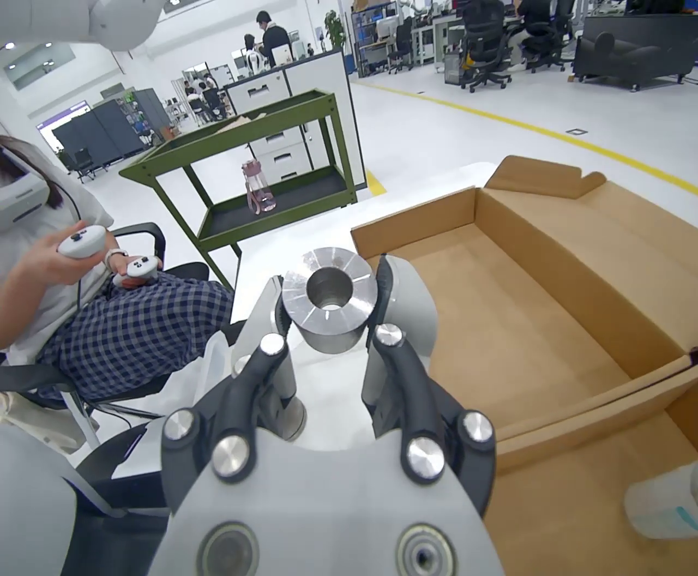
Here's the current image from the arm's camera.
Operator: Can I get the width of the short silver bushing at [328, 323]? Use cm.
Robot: ~3.9 cm
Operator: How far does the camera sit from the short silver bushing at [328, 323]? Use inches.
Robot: ~4.0 in
